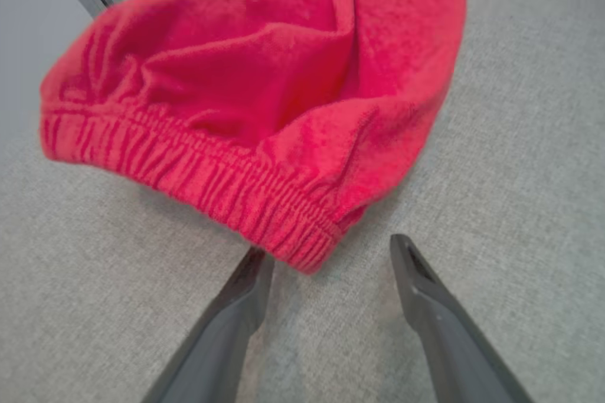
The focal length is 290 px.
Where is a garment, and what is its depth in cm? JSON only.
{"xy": [255, 102], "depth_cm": 9.5}
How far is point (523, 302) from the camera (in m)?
0.103
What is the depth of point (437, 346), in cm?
6.6
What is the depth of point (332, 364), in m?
0.097
